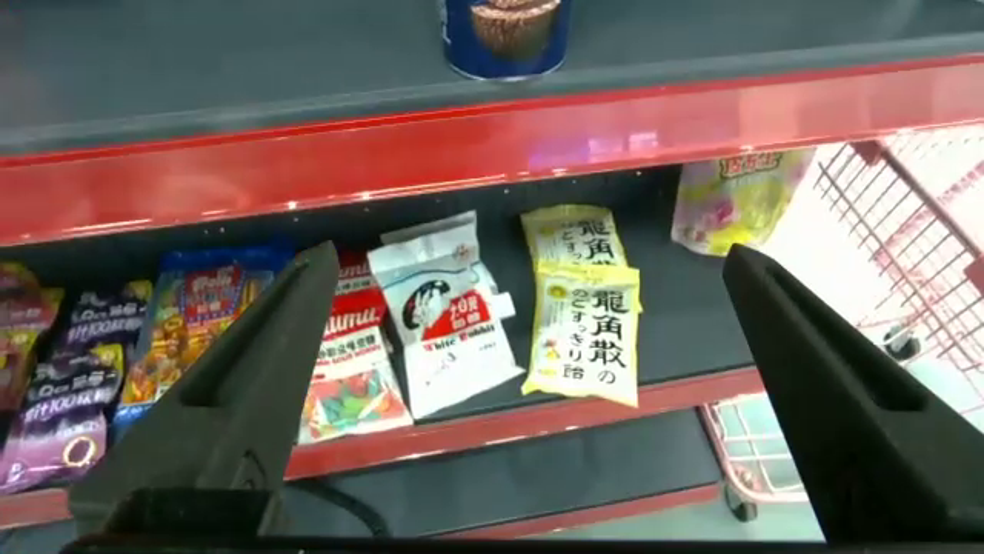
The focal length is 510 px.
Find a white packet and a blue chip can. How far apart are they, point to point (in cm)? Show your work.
White packet: pixel (458, 359), depth ≈ 59.9 cm
Blue chip can: pixel (503, 33), depth ≈ 22.8 cm
Offset across the image ≈ 21.0 cm
Depth offset = 59.9 - 22.8 = 37.1 cm
Straight-line distance = √(offset across the image² + depth offset²) = √(21.0² + 37.1²) = 42.6 cm
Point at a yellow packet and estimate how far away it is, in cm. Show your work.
Location: (586, 320)
Edges: (534, 325), (635, 338)
Apparent size = √((635 - 534)² + (338 - 325)²) = 102 px
Real size ≈ 12.3 cm
Distance = focal length × real size / apparent size = 510 × 12.3 / 102 = 61.5 cm
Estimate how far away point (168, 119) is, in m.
0.234
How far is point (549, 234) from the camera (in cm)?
71.6
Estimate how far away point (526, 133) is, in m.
0.250
